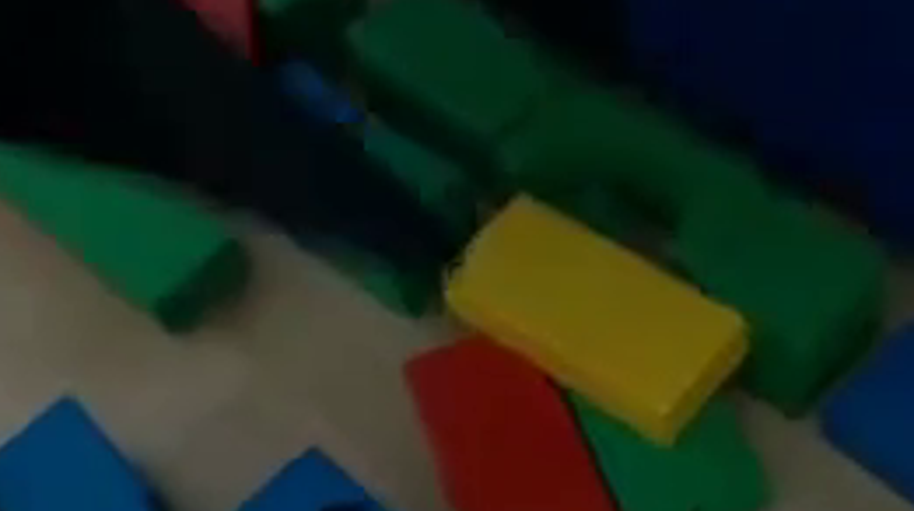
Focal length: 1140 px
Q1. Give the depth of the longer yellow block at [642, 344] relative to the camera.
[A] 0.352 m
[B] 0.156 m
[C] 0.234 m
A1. C

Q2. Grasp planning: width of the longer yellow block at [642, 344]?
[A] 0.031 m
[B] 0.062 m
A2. A

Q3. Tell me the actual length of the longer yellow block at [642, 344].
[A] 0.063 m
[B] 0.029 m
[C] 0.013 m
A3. A

